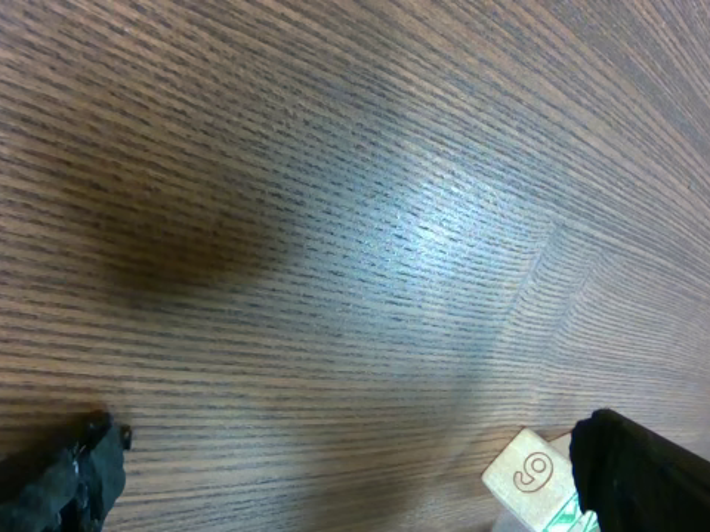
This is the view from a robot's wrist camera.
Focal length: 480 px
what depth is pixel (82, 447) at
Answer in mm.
82 mm.

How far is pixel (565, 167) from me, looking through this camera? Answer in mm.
148 mm.

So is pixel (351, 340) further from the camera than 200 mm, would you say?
No.

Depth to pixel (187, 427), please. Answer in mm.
108 mm.

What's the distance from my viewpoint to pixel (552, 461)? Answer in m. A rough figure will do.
0.19 m.

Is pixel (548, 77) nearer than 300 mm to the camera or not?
Yes.

